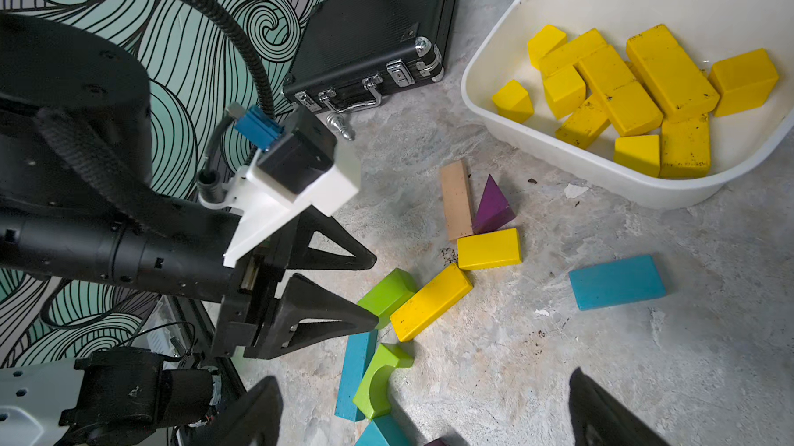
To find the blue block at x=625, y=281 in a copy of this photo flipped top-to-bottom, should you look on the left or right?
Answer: right
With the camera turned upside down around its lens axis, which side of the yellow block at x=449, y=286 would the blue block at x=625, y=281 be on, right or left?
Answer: left
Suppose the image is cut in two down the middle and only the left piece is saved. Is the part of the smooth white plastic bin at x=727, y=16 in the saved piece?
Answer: no
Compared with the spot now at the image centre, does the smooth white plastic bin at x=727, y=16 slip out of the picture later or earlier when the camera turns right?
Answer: later
